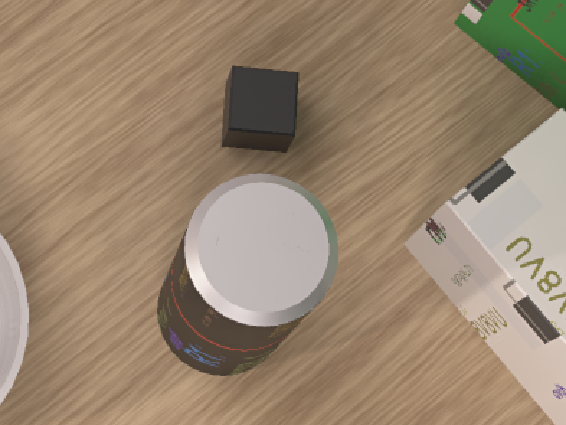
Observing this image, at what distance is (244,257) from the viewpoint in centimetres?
60.6

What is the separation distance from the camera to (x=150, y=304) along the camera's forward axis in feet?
2.406

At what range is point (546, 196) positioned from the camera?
0.685 metres

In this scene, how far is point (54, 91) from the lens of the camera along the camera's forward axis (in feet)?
2.453

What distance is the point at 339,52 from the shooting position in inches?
30.29

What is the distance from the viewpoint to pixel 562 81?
753 millimetres

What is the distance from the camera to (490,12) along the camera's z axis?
747 mm

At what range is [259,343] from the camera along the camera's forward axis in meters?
0.646
